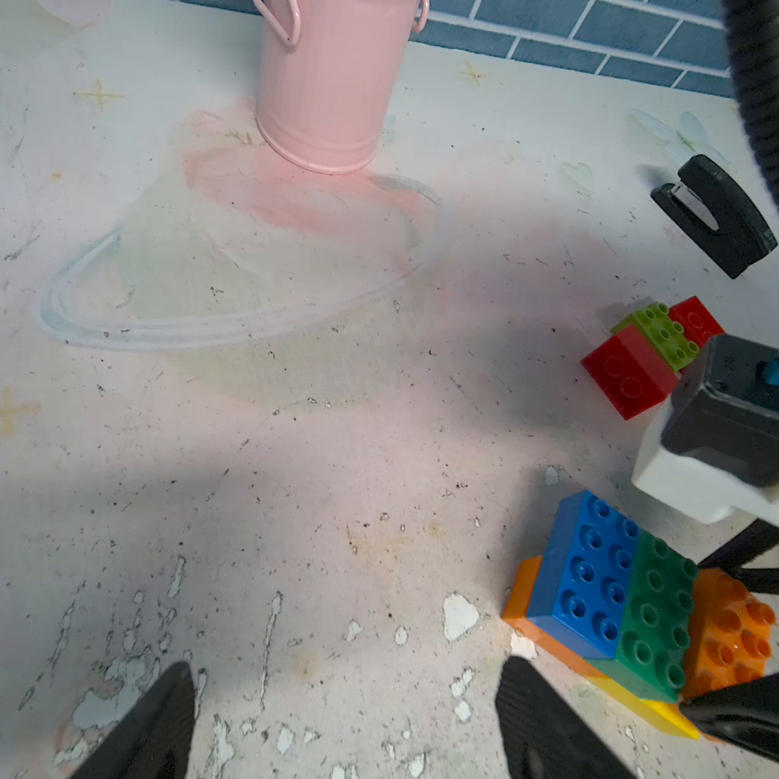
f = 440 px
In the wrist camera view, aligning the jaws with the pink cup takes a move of 0.3 inches to the left and 5.9 inches up.
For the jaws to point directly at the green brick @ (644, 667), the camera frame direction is down.
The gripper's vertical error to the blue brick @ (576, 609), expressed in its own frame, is 2.7 inches down.
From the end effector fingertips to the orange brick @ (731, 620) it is 7.8 inches.
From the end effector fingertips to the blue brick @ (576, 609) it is 5.5 inches.
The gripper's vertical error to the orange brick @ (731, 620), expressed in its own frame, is 2.9 inches down.
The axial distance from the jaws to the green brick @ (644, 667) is 2.3 inches.
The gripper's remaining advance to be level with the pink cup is 9.7 inches.
